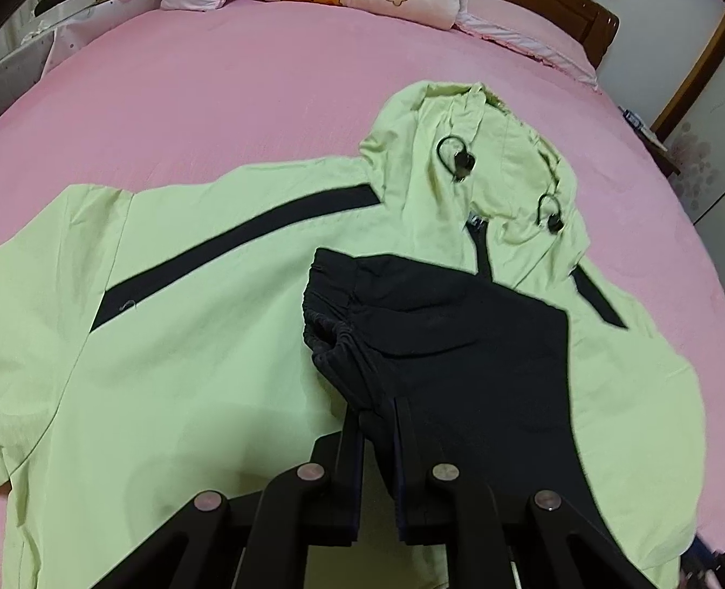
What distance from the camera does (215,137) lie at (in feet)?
0.889

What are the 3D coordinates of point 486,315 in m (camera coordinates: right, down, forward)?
(0.077, 0.012, 0.195)

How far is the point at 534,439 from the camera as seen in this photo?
165 mm

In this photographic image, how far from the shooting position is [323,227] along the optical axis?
210 mm

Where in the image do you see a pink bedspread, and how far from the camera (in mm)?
[221, 120], 288 mm

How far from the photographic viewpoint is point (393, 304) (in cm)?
18.2

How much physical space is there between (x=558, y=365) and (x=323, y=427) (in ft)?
0.518

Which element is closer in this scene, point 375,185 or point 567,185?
point 375,185

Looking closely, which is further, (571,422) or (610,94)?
(610,94)

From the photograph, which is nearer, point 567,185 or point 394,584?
point 394,584

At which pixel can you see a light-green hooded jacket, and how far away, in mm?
(199, 348), 154 mm

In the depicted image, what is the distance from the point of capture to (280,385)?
15.4 cm

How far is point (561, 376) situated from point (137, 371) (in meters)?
0.256

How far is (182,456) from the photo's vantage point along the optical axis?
0.124 meters

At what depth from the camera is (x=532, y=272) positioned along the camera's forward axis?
23.5cm

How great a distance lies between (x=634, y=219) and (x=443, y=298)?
0.429 meters

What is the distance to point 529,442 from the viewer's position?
0.164 metres

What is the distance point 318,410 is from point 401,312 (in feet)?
0.227

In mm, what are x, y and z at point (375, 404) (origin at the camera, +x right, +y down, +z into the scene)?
(5, 41, 118)
